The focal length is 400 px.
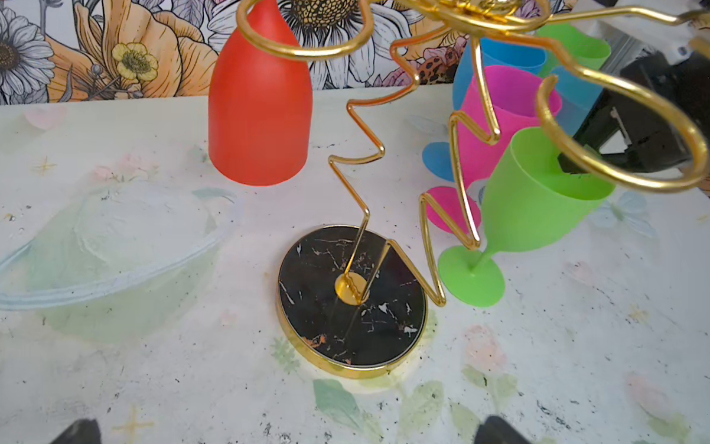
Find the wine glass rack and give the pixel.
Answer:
[321, 274]

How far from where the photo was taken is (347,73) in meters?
0.667

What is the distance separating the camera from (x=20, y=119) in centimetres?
47.0

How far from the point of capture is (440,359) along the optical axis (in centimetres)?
41.1

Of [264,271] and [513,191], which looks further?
[264,271]

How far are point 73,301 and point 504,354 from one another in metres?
0.430

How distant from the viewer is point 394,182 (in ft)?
1.797

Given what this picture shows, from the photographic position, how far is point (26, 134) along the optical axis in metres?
0.456

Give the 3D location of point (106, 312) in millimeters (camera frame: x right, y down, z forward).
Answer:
(-241, 82, 354)

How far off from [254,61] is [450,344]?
0.316m

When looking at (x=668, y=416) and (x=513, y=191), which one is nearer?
(x=513, y=191)

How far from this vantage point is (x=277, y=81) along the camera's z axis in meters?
0.260

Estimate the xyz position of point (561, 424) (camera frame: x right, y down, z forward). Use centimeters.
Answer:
(18.3, 17.3, 40.2)

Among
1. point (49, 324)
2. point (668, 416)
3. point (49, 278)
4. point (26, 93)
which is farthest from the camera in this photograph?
point (26, 93)

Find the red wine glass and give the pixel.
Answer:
[259, 109]

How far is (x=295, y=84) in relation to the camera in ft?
0.884

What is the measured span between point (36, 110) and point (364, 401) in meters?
0.548

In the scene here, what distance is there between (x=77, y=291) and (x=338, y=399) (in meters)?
0.272

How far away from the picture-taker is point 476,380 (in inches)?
16.02
